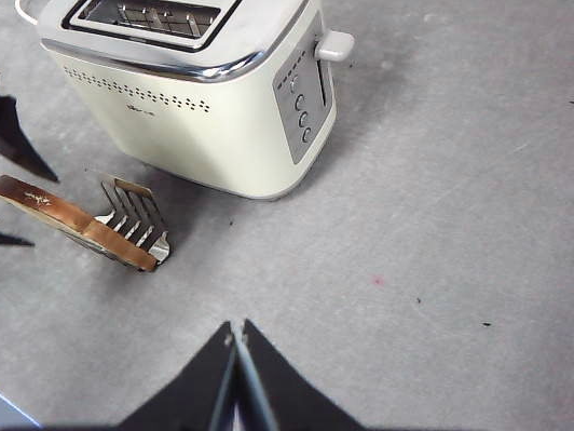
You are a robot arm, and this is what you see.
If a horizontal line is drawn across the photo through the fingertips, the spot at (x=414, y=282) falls above it.
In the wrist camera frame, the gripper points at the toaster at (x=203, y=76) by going up.
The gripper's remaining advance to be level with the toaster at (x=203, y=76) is 27.0 cm.
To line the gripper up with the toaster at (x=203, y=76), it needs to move 2.5 cm to the left.
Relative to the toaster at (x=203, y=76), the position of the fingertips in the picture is lower.
